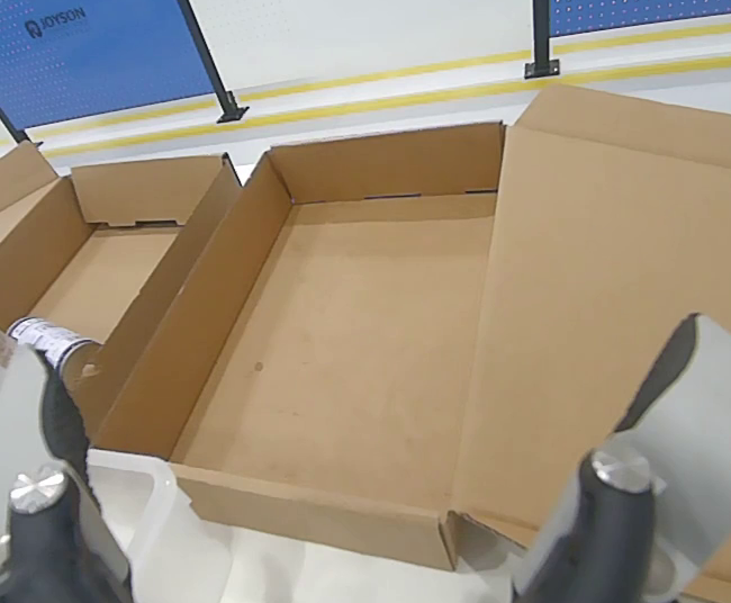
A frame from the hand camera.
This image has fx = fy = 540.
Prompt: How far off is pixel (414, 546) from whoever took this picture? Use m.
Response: 0.260 m

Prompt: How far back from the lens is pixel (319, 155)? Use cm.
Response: 48.9 cm

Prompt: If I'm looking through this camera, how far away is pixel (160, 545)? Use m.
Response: 0.226 m

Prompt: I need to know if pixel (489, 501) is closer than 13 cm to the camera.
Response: No

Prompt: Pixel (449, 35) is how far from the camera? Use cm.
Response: 228.9 cm

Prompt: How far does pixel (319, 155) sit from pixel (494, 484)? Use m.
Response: 0.342 m

